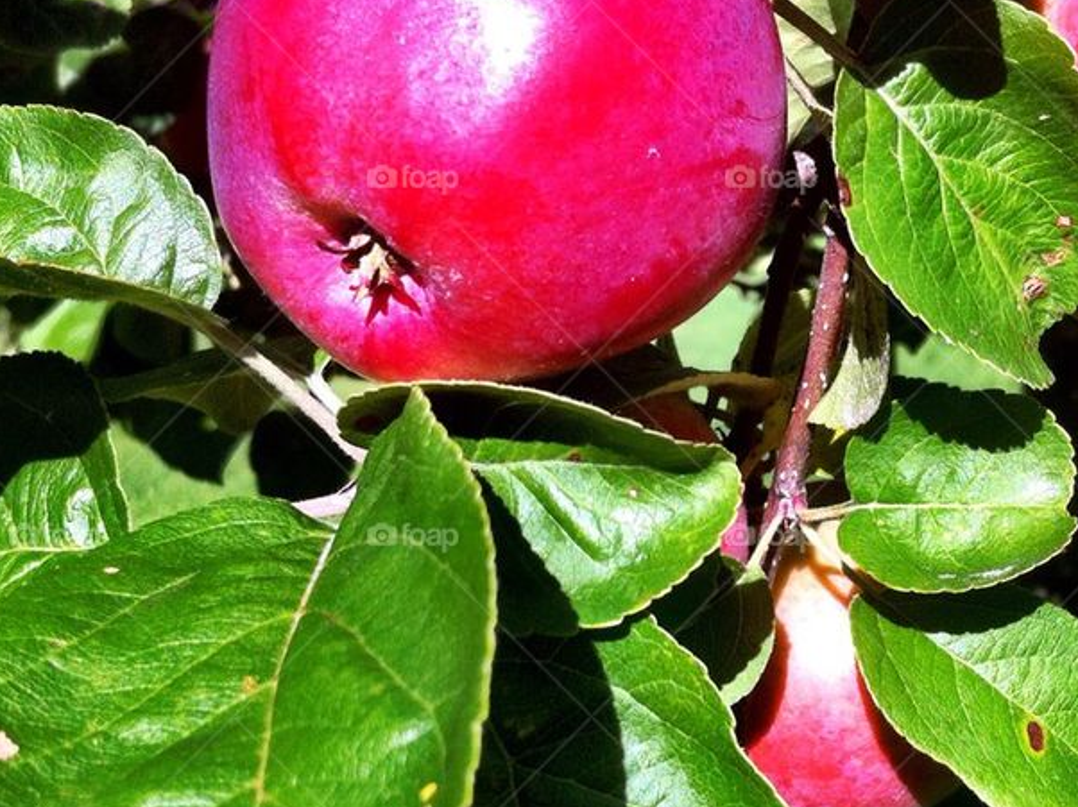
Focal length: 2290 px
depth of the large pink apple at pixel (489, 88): 29.5 cm
